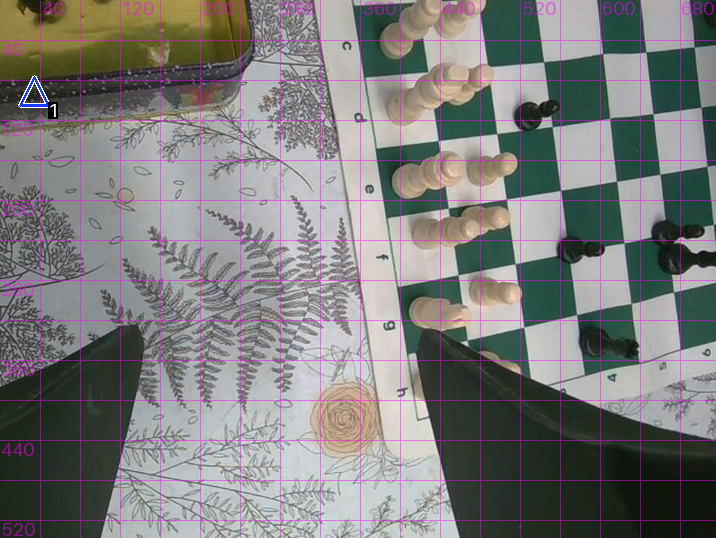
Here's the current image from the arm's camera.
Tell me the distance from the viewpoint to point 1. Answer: ~0.175 m
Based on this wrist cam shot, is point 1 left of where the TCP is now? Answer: Yes
